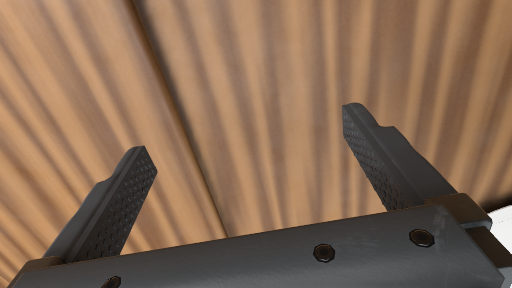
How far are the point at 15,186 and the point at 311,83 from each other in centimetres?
36.2

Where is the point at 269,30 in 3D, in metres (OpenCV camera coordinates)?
(0.013, -0.106, 0.253)

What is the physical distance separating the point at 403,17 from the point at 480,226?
238 millimetres

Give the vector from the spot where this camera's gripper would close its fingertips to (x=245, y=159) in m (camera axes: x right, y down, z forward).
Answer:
(-0.006, 0.021, 0.176)

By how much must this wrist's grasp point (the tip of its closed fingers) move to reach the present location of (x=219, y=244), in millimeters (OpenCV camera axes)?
(-2, 27, -87)

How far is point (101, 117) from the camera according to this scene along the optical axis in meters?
0.277

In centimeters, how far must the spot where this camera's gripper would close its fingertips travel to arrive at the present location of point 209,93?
14.6

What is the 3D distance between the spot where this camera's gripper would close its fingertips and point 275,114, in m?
0.150

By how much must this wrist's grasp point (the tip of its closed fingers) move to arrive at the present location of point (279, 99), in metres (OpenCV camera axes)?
(0.032, -0.045, 0.135)

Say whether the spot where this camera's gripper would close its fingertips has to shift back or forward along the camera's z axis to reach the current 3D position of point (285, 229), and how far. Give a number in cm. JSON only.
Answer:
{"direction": "back", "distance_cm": 8.7}

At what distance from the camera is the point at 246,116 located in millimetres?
299

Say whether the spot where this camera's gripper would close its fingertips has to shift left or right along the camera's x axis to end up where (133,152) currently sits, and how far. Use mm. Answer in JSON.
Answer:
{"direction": "left", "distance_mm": 60}

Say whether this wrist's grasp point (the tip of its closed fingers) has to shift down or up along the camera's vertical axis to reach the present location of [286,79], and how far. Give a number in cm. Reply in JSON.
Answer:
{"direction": "up", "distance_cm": 6.4}

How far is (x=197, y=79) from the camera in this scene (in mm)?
276

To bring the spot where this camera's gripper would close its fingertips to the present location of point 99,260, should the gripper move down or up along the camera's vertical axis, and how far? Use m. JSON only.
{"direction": "down", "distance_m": 0.033}

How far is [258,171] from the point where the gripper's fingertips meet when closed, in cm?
19.0

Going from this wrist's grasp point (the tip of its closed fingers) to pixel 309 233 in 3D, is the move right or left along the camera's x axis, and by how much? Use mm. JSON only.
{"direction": "right", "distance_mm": 20}

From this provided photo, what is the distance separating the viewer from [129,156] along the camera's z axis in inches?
5.69

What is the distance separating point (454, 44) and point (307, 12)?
148mm

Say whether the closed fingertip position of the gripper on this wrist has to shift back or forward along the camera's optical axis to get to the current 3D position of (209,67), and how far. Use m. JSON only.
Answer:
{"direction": "forward", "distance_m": 0.116}
